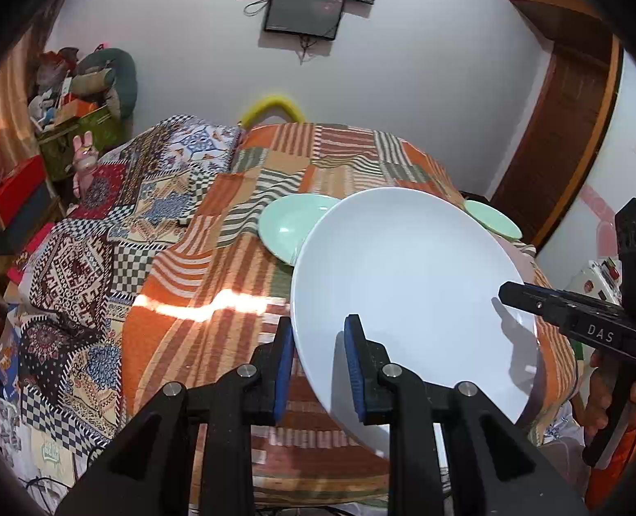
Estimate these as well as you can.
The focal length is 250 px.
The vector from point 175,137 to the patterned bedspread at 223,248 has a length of 479 mm.
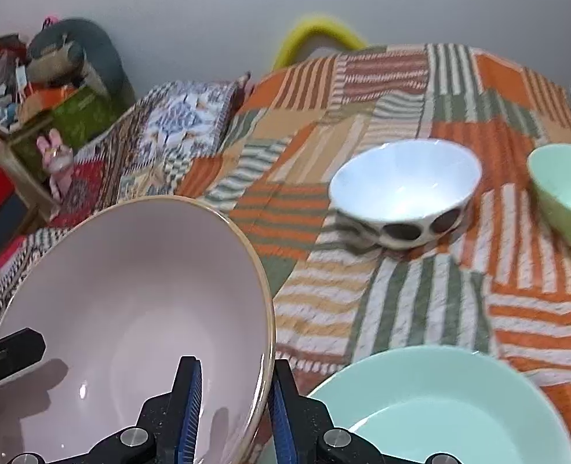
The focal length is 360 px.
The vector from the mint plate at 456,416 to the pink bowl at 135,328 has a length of 194 mm.
